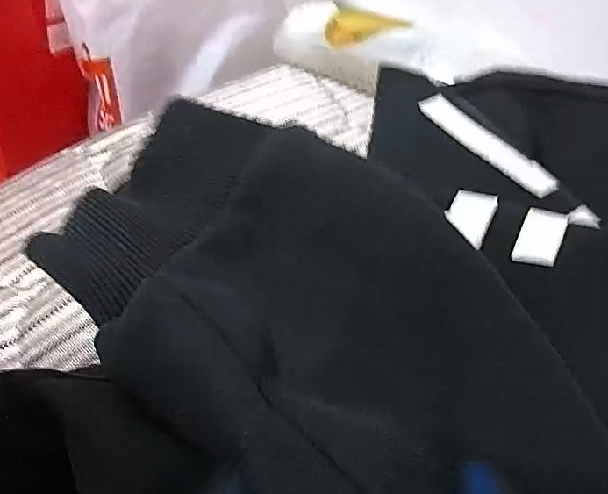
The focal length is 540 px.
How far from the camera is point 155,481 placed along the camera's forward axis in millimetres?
113

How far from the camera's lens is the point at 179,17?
390 mm

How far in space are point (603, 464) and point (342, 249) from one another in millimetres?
83

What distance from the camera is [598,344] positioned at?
0.130 meters

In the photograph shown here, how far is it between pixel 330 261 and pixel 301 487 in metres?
0.059

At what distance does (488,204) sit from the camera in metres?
0.167

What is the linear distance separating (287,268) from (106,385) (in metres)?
0.055

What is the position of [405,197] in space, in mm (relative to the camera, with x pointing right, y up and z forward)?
(27, 13, 143)

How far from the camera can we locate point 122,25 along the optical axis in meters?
0.390

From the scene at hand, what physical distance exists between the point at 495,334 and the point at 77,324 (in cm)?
14.3

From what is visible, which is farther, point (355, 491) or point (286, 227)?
point (286, 227)

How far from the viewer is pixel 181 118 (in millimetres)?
194

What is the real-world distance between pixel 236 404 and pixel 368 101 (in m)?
0.256

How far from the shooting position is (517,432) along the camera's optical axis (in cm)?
10.9

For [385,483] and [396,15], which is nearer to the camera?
[385,483]

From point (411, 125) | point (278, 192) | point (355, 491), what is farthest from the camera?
point (411, 125)

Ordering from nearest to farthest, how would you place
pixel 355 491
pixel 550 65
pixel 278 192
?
1. pixel 355 491
2. pixel 278 192
3. pixel 550 65

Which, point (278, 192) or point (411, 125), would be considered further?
point (411, 125)

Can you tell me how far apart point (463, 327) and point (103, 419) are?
0.088m

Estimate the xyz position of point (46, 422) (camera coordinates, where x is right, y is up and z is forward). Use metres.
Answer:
(-0.064, -0.040, 0.119)

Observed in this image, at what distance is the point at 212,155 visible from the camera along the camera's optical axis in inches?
7.18

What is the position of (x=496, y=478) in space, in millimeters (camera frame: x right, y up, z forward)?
(38, -46, 98)

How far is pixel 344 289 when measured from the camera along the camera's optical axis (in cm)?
13.5
